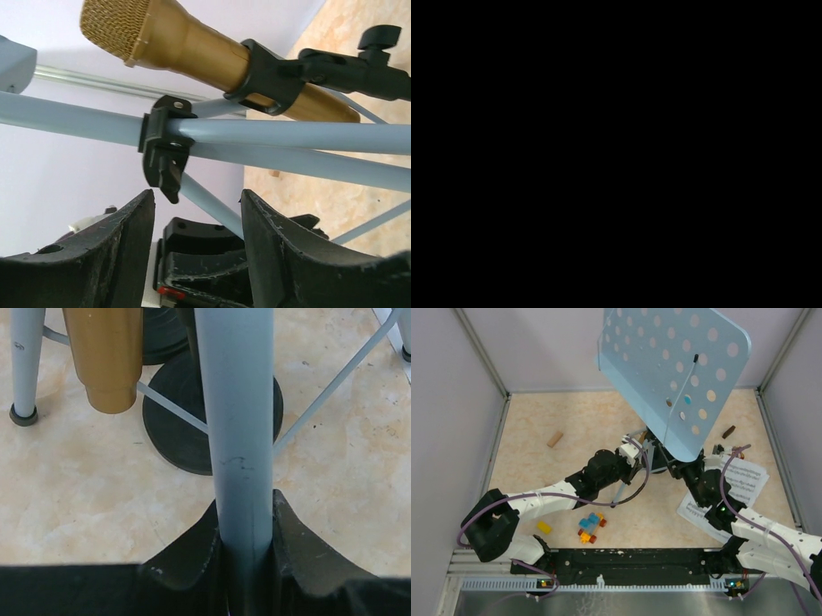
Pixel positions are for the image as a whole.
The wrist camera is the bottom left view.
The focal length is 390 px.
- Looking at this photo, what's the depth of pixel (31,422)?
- Approximately 0.331 metres.
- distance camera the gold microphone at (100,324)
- About 0.166 metres.
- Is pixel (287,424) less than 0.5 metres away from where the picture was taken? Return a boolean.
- True
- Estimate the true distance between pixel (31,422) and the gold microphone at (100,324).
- approx 0.193 metres
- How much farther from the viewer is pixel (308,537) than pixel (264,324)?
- by 0.031 metres
